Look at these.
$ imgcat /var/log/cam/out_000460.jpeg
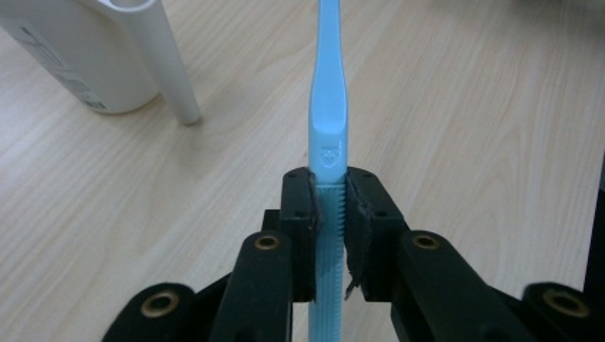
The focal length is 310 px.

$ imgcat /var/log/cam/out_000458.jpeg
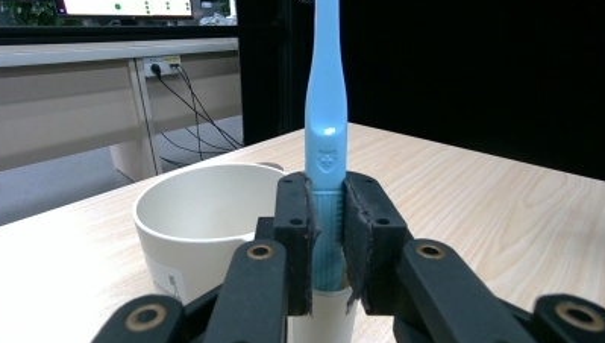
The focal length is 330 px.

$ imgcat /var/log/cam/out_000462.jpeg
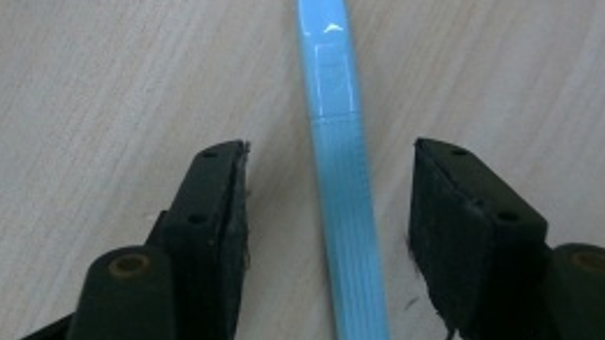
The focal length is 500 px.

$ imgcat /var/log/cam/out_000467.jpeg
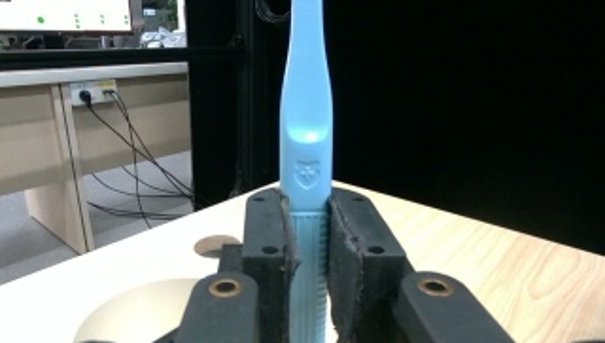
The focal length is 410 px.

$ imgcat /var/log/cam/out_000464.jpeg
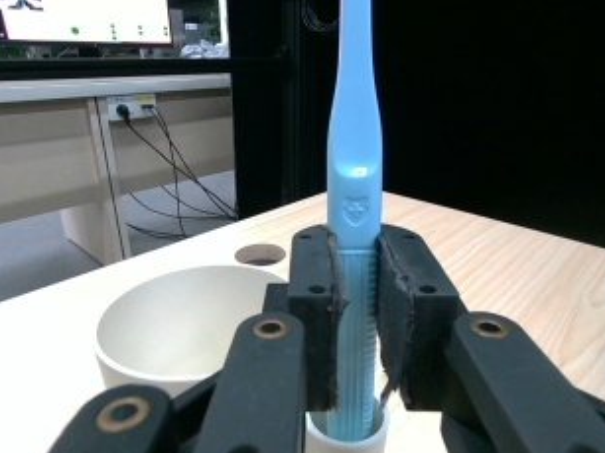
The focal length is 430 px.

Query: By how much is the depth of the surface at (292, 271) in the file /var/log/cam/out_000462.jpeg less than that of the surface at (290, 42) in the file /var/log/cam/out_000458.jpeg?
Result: 113.0cm
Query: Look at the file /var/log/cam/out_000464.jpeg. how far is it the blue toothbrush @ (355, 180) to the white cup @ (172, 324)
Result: 12.9cm
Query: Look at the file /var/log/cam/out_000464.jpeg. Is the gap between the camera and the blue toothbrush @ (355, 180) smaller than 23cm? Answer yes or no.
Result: yes
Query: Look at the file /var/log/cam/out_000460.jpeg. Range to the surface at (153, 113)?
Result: 22.6cm
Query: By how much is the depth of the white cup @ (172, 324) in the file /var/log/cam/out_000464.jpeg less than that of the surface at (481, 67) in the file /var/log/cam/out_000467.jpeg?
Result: 66.4cm
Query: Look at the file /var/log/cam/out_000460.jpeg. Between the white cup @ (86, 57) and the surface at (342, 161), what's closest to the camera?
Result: the surface at (342, 161)
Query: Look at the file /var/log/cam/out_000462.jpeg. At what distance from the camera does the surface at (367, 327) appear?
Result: 12.6cm
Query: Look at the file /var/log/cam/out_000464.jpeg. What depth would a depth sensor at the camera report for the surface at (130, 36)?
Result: 170.7cm
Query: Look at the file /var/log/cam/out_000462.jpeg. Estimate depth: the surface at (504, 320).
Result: 7.4cm
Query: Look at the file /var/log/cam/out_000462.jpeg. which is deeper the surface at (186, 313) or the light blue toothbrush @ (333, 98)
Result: the light blue toothbrush @ (333, 98)
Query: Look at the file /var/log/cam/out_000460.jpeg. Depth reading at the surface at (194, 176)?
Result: 20.6cm
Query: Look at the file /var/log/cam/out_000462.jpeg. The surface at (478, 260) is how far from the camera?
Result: 7.3cm
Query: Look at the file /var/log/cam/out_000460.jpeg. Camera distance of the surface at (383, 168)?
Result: 21.3cm
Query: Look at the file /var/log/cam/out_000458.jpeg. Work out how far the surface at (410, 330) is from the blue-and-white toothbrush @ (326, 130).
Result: 5.5cm
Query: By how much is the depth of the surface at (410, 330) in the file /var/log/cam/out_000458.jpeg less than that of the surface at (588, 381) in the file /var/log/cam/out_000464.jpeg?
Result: 18.4cm
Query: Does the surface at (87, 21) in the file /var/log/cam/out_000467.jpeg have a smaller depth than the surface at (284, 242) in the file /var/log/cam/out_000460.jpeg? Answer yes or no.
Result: no
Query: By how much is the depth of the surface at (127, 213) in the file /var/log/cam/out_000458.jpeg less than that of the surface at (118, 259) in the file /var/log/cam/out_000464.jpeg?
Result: 134.7cm
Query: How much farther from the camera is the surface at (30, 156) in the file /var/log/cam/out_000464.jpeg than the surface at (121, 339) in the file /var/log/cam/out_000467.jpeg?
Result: 116.2cm
